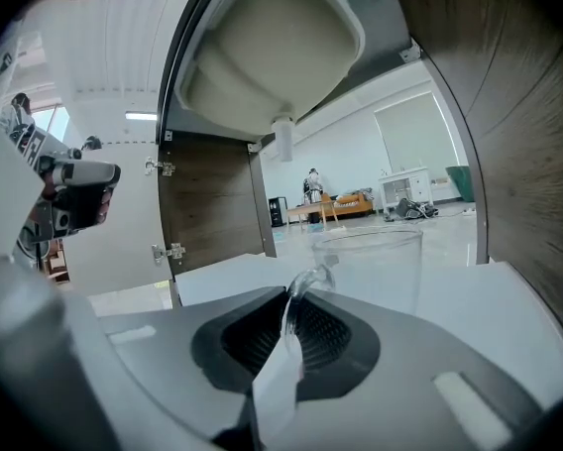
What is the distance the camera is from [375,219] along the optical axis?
2.343 m

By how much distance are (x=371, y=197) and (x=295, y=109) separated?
11.099 ft

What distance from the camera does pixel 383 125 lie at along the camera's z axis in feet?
9.019

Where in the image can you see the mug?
(372,264)

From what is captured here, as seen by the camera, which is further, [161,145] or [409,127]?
[409,127]

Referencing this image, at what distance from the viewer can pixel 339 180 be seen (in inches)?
152.74

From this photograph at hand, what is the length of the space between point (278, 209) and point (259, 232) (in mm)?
4745

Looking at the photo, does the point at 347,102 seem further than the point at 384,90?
Yes

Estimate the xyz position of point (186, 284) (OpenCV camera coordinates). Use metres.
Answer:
(-0.252, 0.160, 0.356)

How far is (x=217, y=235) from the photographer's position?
558mm

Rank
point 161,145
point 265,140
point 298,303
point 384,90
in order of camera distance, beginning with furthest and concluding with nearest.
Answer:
point 384,90
point 265,140
point 161,145
point 298,303

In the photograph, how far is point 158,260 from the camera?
0.396m

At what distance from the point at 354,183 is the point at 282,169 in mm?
2659

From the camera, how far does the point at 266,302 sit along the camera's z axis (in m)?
0.078

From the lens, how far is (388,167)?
2.932 meters

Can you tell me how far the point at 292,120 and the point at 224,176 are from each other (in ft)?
1.274

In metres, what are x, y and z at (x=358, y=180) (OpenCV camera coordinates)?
(1.998, -1.152, 3.507)

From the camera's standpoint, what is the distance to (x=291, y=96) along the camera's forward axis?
0.856 ft
